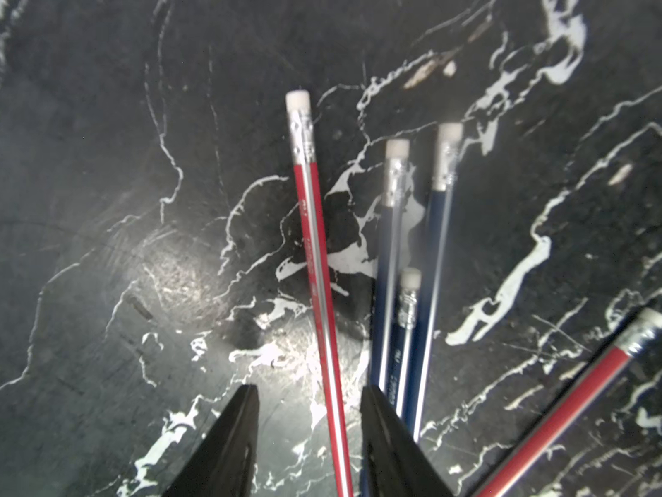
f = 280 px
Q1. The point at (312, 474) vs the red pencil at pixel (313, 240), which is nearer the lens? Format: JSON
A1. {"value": "red pencil at pixel (313, 240)"}

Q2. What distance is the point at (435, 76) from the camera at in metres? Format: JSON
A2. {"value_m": 0.088}

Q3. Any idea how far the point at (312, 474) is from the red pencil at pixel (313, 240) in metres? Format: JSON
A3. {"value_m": 0.105}

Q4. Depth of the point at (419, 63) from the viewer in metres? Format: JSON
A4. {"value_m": 0.086}

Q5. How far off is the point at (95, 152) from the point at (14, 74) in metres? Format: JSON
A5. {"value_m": 0.027}

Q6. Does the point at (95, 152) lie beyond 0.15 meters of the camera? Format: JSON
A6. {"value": false}

